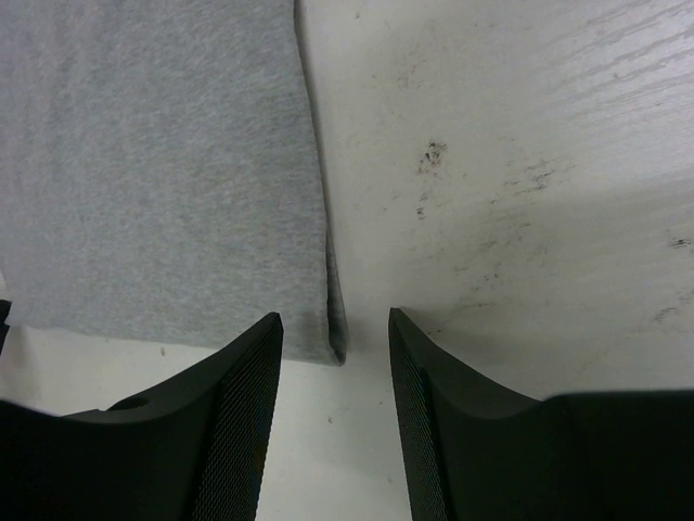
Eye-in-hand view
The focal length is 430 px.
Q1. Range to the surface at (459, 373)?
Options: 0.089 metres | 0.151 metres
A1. 0.089 metres

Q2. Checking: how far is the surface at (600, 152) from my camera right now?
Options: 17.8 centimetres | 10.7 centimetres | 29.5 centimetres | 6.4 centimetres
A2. 10.7 centimetres

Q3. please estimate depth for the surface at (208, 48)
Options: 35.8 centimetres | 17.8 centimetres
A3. 17.8 centimetres

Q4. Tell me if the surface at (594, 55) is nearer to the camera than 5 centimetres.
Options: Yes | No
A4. No

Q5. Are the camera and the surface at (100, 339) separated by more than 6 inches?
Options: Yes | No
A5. Yes

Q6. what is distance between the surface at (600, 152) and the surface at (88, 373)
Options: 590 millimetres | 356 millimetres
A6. 356 millimetres

